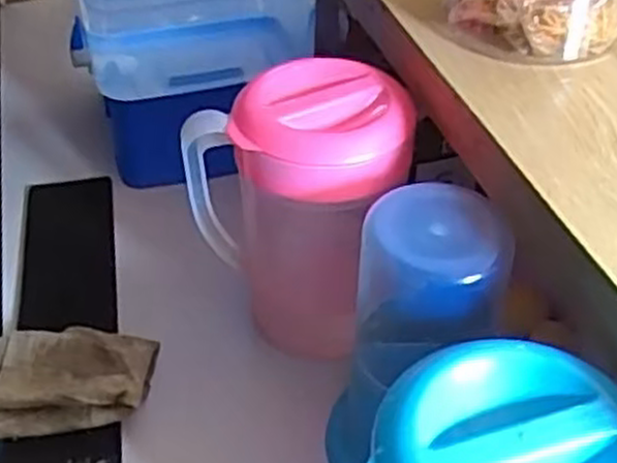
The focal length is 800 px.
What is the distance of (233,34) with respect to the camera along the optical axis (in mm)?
1025

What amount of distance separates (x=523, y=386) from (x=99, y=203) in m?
0.629

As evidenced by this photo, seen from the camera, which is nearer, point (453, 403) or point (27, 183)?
point (453, 403)

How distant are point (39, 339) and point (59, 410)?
8.2cm

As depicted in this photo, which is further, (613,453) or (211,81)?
(211,81)

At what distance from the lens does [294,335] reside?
2.513 ft

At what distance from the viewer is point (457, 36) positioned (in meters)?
0.661

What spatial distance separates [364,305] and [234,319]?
0.241 m

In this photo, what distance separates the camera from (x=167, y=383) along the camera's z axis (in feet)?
2.503

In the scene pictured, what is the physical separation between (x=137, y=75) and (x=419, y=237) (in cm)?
50.5

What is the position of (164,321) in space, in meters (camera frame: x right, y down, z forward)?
(-0.146, 0.091, 0.822)

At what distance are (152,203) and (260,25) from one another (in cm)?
28.3

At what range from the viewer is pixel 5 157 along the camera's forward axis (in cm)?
101.4

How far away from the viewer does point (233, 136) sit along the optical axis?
25.61 inches

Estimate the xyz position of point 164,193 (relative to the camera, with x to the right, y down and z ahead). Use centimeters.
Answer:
(-17.2, -4.6, 95.9)

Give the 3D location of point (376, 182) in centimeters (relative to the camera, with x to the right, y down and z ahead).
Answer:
(5.4, -3.9, 63.6)

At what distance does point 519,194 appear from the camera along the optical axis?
1.854 ft

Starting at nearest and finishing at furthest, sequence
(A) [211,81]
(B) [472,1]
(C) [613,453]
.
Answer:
(C) [613,453] → (B) [472,1] → (A) [211,81]

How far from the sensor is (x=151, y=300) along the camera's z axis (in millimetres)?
847

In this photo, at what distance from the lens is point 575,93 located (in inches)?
23.90

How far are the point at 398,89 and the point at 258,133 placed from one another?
0.411 feet

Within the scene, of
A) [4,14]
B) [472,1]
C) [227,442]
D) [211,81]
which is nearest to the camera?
[472,1]

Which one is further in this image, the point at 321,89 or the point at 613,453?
the point at 321,89
